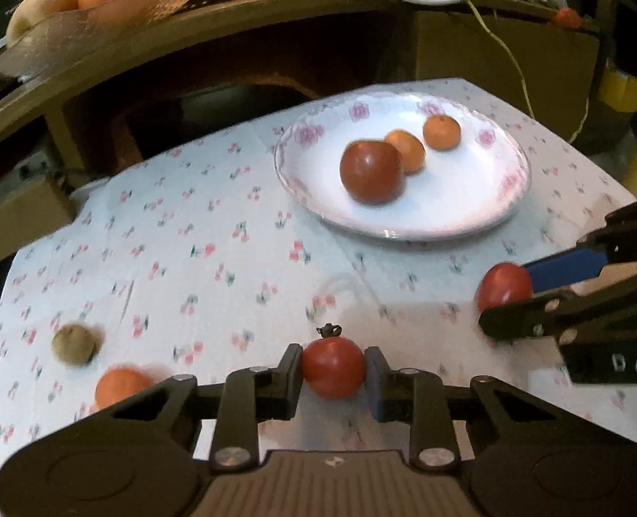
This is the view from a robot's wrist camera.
The small brown fruit located at x=73, y=344 and the round tomato located at x=333, y=368: which one is nearer to the camera? Answer: The round tomato
nearer the camera? the cherry-print tablecloth located at x=219, y=238 or the point at x=65, y=348 Answer: The point at x=65, y=348
Camera-to-small orange fruit located at x=122, y=385 range? [millimeters] Answer: 139 millimeters
which one is more distant the point at x=405, y=302 or the point at x=400, y=4 Answer: The point at x=400, y=4
